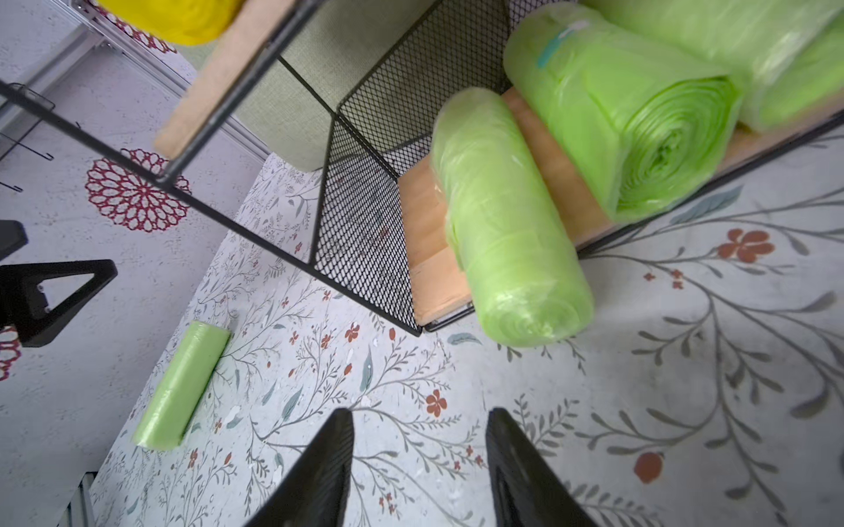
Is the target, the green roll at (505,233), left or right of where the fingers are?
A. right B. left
A.
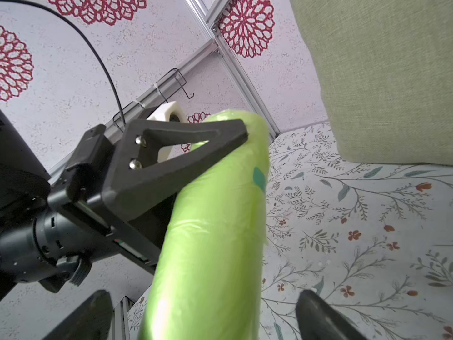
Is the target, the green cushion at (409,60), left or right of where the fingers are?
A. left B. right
B.
